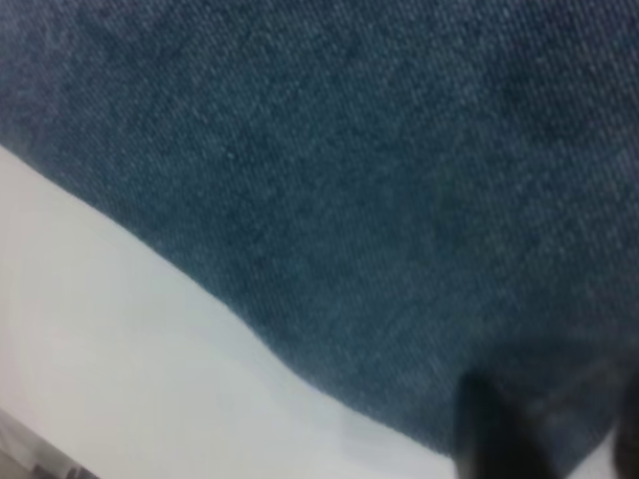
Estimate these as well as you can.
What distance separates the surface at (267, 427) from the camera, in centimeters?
16.0cm
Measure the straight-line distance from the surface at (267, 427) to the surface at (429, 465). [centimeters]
4.1cm
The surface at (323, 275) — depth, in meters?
0.142m
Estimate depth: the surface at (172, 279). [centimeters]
15.5cm
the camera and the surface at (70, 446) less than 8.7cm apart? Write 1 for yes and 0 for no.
0
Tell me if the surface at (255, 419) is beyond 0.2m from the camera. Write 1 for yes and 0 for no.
0
